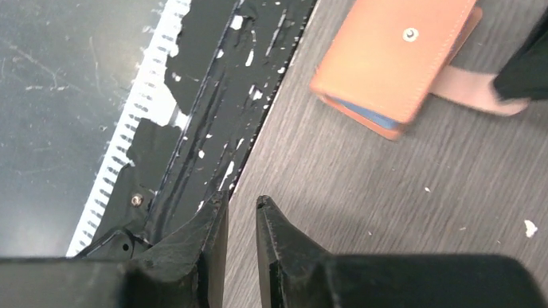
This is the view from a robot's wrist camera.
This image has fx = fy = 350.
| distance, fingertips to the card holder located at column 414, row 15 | 6 inches |
